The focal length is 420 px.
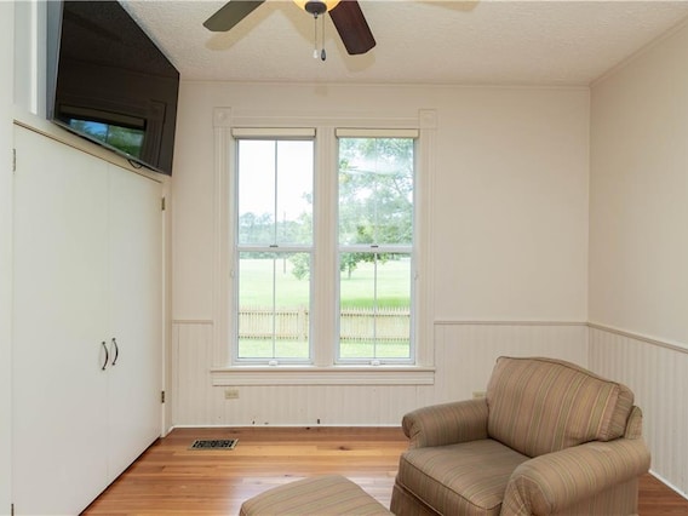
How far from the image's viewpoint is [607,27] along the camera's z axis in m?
2.49

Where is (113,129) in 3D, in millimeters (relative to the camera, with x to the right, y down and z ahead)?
(-1219, -682, 2280)

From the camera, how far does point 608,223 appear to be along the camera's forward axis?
311cm

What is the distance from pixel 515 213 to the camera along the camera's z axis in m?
3.40

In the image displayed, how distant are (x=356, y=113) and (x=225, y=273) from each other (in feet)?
5.42

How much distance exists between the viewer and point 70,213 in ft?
7.15

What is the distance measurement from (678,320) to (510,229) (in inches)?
51.1

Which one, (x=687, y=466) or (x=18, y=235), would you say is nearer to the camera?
(x=18, y=235)

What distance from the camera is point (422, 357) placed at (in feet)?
11.2

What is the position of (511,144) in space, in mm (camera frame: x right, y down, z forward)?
(1363, -920, 3407)

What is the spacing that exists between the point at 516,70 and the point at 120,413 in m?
3.57

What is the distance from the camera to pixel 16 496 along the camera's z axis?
1831 mm

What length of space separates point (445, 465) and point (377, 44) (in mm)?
2479

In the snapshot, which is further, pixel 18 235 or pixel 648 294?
pixel 648 294

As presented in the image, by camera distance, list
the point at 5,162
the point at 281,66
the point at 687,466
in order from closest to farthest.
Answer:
the point at 5,162, the point at 687,466, the point at 281,66

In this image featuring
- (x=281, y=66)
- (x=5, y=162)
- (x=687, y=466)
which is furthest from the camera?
(x=281, y=66)

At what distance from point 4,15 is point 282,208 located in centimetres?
205

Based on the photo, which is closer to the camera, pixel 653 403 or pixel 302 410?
pixel 653 403

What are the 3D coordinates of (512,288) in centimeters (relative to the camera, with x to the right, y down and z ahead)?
(137, 25, 341)

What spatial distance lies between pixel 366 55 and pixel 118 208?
1907mm

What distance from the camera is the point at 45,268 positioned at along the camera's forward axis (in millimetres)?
2004

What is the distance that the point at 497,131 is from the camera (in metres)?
3.41

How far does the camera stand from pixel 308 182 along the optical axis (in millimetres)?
3492
